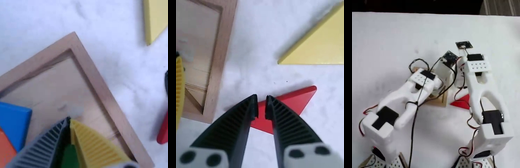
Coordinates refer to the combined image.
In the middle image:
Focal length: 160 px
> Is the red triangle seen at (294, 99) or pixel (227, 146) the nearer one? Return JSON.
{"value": "pixel (227, 146)"}
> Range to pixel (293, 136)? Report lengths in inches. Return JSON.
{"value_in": 3.6}
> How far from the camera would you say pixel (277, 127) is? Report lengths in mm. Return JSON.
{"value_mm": 99}
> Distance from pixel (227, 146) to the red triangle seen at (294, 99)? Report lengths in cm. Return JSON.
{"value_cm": 8.9}
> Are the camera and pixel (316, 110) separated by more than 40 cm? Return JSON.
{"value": false}
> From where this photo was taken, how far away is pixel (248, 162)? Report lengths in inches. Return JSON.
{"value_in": 7.9}
